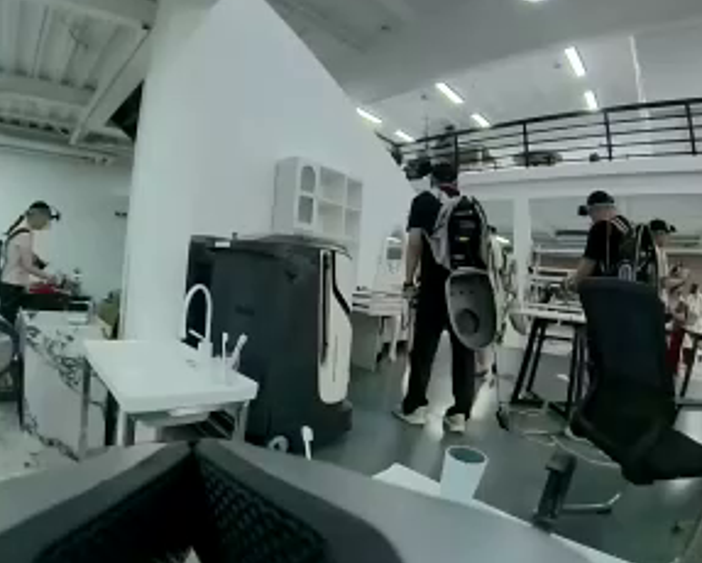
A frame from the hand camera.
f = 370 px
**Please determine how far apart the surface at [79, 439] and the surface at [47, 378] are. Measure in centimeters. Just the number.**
36

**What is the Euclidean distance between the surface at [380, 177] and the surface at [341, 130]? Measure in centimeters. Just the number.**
79

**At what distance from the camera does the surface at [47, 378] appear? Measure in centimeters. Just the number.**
138

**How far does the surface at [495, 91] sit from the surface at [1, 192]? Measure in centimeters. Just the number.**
853

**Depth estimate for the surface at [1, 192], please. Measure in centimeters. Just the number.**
293

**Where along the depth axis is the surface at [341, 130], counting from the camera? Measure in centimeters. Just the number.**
373

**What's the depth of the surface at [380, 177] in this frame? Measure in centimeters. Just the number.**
432

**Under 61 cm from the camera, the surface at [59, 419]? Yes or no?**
No.

